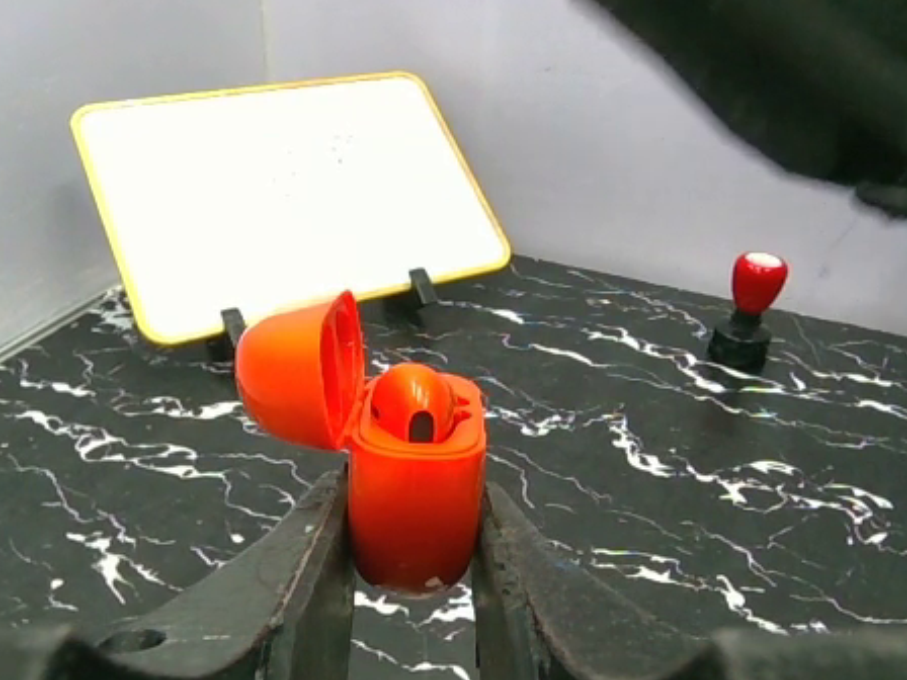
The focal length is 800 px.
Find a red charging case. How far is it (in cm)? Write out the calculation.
Pixel: (300, 361)
Edge pixels: (301, 310), (470, 554)
Apparent span = √((470 - 301)² + (554 - 310)²) = 297 px
Real span ≈ 4.4 cm
Distance from the camera = focal length · real span / apparent span = 800 · 4.4 / 297 = 11.9 cm
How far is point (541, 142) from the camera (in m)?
0.708
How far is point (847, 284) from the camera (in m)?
0.653
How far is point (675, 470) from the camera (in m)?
0.473
